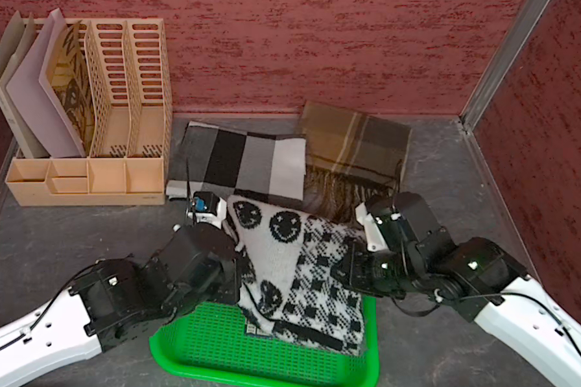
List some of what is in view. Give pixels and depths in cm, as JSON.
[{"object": "beige folder", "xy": [28, 146], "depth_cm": 99.3}, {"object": "yellow patterned book", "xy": [68, 80], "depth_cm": 101.2}, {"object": "lilac folder", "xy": [50, 130], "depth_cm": 101.2}]
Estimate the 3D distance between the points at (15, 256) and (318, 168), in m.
0.69
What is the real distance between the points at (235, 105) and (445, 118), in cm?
55.6
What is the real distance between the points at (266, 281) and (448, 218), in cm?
50.6
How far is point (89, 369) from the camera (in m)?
0.84
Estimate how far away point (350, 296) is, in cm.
70.4
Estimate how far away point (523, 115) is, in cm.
106.4
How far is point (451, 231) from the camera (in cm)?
102.1
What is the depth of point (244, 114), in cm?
126.5
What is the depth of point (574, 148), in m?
0.90
